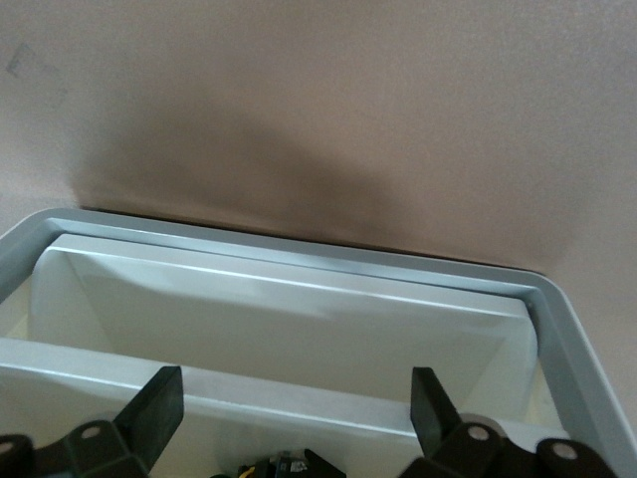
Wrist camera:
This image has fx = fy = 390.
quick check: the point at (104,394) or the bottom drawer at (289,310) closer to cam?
The point at (104,394)
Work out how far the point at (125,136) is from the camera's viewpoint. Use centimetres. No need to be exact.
19 centimetres
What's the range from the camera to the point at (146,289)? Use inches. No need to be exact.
8 inches
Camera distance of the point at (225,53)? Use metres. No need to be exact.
0.15 metres
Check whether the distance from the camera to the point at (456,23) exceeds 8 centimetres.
Yes
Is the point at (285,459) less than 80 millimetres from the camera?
No
